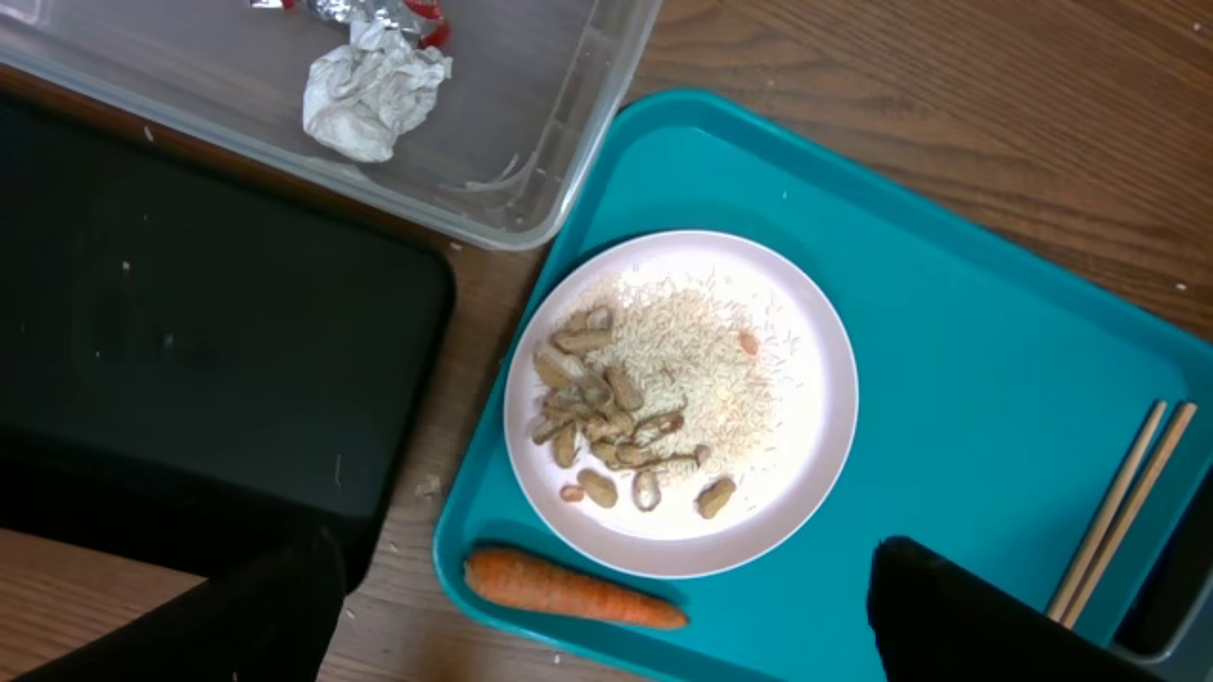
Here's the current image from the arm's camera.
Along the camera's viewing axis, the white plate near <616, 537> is 34 centimeters out.
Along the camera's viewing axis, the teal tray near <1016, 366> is 36 centimeters out.
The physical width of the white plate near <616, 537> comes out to 19 centimeters.
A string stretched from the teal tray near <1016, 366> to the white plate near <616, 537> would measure 25 centimeters.
